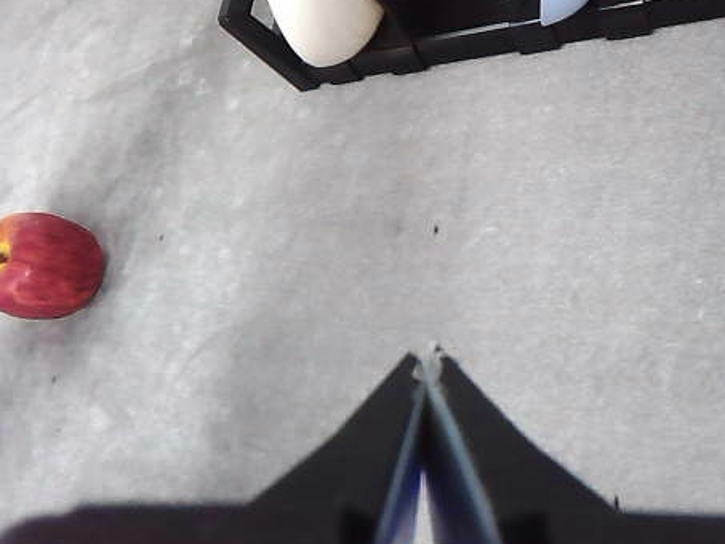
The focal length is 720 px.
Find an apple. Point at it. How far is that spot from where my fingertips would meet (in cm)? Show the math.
Where the fingertips would meet: pixel (434, 368), depth ≈ 13.4 cm
Apple: pixel (40, 260), depth ≈ 46.7 cm
Ahead = object depth - fingertip depth = 46.7 - 13.4 = 33.3 cm
Right of the fingertips ≈ -25.4 cm
Down from the fingertips ≈ -0.6 cm
Distance = √(ahead² + right² + down²) = √(33.3² + (-25.4)² + (-0.6)²) = 41.9 cm
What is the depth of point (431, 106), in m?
0.431
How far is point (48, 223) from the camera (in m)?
0.484
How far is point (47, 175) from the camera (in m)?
0.591
